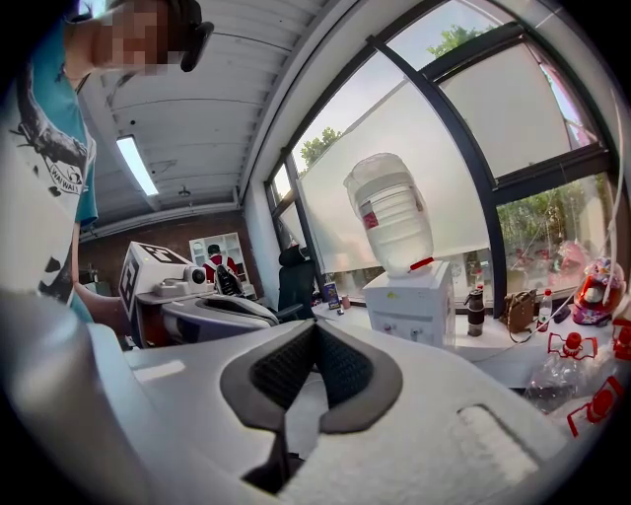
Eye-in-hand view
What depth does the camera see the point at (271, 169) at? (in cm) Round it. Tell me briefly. Looks like 229 cm.
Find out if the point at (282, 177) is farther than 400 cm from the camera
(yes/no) No
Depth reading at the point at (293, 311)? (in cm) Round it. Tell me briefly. About 90 cm from the camera.
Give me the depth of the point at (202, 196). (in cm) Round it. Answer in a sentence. It's 258 cm away.
